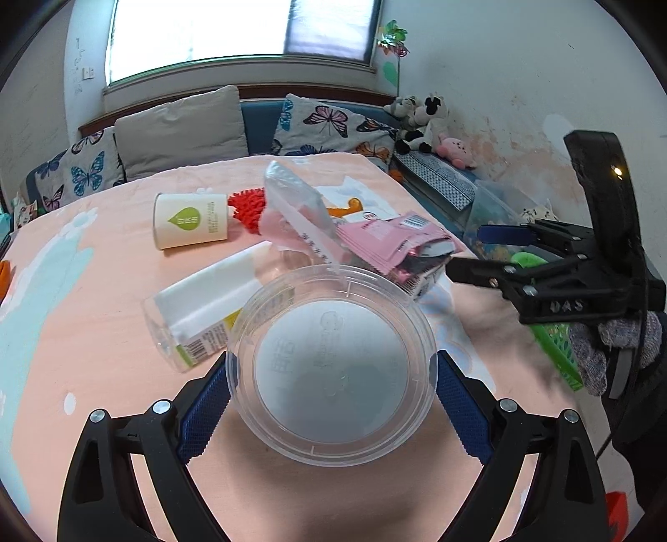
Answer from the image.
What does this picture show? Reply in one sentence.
A gripper holds a round clear plastic object over a bed with a pale pink cover, where some packaging and other small items lie, while another gripper is visible on the right.

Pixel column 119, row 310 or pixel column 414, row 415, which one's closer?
The closer one is pixel column 414, row 415.

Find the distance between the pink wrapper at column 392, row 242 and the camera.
18.4 cm, roughly.

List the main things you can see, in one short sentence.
I can see a round clear plastic object, a paper cup, plastic packaging, a pink wrapper, a spiky red object, pillows, stuffed toys, a window and black grippers.

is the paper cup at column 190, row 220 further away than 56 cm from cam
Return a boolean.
false

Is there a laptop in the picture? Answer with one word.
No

